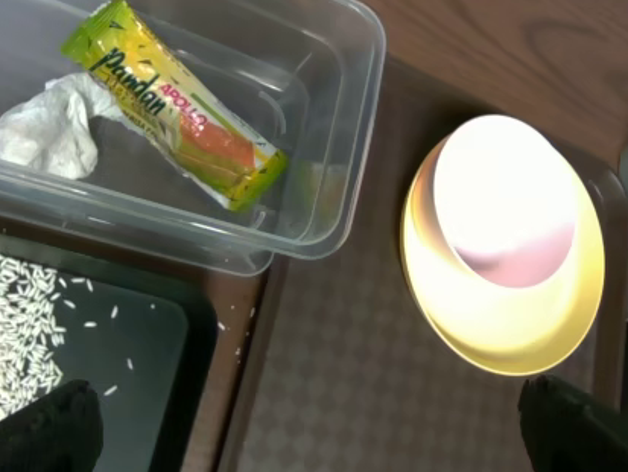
Q1. If you trim the photo inward from its right edge, which gets cut off first, the green-and-yellow wrapper at pixel (234, 165) or the white tissue at pixel (41, 139)?
A1. The green-and-yellow wrapper

Q2. If every pixel's x is replaced by image width minus x, does the white tissue at pixel (41, 139) then sit to the left or right of the green-and-yellow wrapper at pixel (234, 165)?
A2. Right

Q3. To spot the black tray at pixel (160, 334) near the end of an edge-to-edge sweep of the photo, should the sweep begin at the left or right edge?
A3. Right

Q4. Is the black tray at pixel (160, 334) closer to the image's right edge than to its left edge?
A4. No

